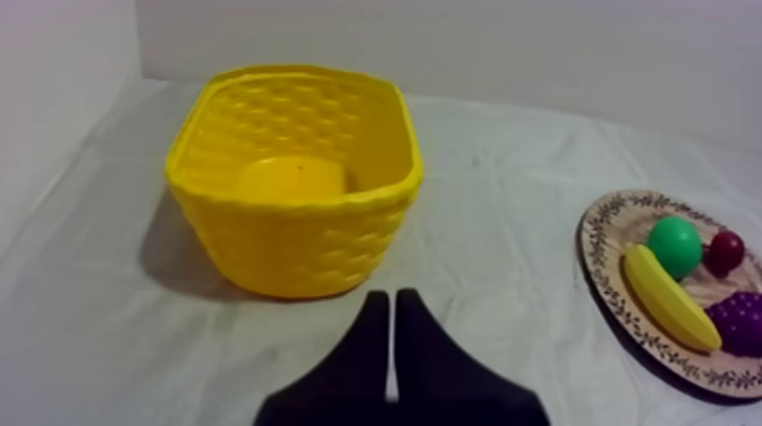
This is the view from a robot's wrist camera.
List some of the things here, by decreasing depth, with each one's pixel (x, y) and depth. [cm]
decorated round plate: [617, 221]; 47.6 cm
red toy cherry: [726, 252]; 40.7 cm
green toy fruit: [676, 243]; 38.9 cm
yellow toy banana: [661, 296]; 35.0 cm
purple toy grapes: [737, 317]; 32.2 cm
yellow basket: [287, 248]; 29.4 cm

